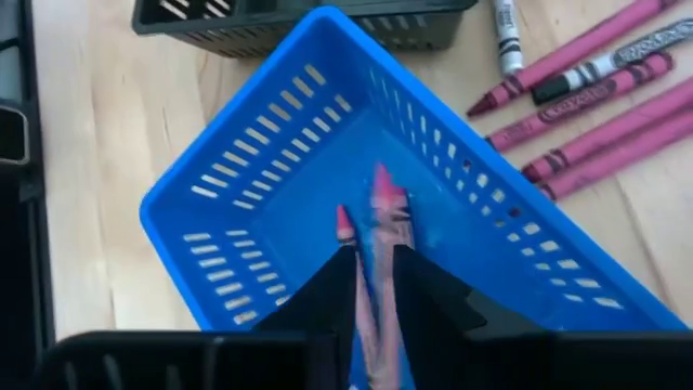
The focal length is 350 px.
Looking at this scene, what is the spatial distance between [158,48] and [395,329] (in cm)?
22.9

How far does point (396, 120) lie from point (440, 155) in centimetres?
2.8

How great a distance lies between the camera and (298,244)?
176mm

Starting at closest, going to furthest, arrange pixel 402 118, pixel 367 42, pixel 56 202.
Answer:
pixel 367 42 → pixel 402 118 → pixel 56 202

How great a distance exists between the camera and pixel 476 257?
5.80 inches

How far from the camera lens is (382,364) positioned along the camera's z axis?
14.4cm

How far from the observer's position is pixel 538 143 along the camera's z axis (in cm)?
14.5

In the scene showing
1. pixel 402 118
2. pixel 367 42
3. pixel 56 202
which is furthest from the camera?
pixel 56 202

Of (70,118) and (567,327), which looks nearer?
(567,327)

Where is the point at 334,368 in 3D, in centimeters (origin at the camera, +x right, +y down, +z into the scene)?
(-0.2, 2.4, 5.0)

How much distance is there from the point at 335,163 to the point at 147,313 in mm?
142

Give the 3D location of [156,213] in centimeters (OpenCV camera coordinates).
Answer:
(-7.6, 0.6, 14.0)

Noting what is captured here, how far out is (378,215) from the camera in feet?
0.516

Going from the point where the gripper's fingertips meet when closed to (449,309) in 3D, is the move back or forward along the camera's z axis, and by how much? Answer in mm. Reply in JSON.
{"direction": "back", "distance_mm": 43}

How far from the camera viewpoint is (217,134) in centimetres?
13.4

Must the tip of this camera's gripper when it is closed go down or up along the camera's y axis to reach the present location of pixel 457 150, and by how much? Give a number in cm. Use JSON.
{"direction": "up", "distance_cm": 3.4}

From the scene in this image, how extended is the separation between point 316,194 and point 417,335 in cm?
10.7

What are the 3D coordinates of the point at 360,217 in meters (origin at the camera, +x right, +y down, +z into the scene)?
(0.007, 0.009, 0.167)

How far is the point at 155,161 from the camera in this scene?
0.716 feet

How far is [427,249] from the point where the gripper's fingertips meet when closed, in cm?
5.2

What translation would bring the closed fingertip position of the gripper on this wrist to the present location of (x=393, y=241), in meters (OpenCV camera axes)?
(0.010, 0.000, 0.042)

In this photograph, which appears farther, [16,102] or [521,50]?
[16,102]

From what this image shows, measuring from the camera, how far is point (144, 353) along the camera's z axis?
1.37 inches

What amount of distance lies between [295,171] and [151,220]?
0.226 ft

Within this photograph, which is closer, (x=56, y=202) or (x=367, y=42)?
(x=367, y=42)

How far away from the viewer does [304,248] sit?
6.87 inches

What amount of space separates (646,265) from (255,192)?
0.164 metres
